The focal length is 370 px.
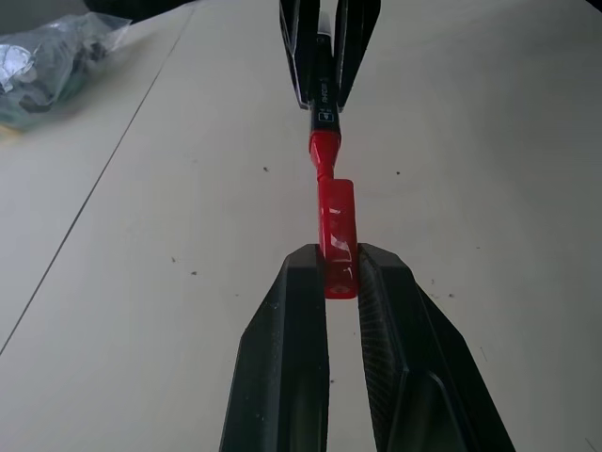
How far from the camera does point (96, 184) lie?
0.939ft

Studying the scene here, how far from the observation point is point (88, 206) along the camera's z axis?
0.27 meters

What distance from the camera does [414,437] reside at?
0.207ft

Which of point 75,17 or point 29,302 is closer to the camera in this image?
point 29,302

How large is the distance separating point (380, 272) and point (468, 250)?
0.10 meters

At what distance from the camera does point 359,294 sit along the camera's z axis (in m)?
0.10

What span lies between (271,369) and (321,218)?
52 mm

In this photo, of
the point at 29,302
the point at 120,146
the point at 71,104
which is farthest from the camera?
the point at 71,104

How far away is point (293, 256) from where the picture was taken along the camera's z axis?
0.290 feet

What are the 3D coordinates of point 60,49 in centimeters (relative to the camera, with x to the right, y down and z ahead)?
(-24.8, -18.4, 37.9)

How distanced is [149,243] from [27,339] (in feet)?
0.27

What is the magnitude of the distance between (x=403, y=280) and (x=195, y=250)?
6.13 inches

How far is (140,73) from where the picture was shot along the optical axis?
408 mm

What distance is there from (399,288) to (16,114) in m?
0.43

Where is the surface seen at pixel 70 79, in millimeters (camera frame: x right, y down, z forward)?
(-244, -156, 388)

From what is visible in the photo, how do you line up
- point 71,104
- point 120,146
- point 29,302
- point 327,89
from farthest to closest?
point 71,104, point 120,146, point 29,302, point 327,89

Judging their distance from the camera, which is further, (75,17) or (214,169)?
(75,17)

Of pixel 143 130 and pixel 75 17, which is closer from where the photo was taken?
pixel 143 130

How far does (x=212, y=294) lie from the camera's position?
0.18 meters

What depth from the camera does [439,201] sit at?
0.18m

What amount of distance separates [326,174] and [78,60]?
0.40 metres

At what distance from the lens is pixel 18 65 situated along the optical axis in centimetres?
35.3

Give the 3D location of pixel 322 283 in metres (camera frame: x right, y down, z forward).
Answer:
(0.004, 0.011, 0.074)
